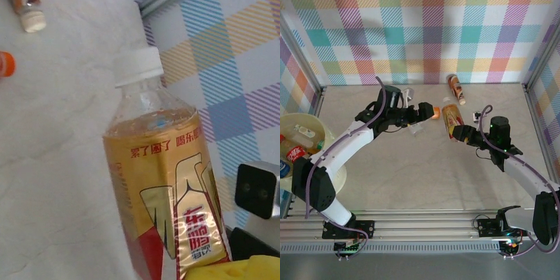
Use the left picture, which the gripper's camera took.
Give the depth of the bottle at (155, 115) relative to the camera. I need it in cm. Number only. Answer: 16.1
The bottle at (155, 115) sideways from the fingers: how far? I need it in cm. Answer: 2.9 to the right
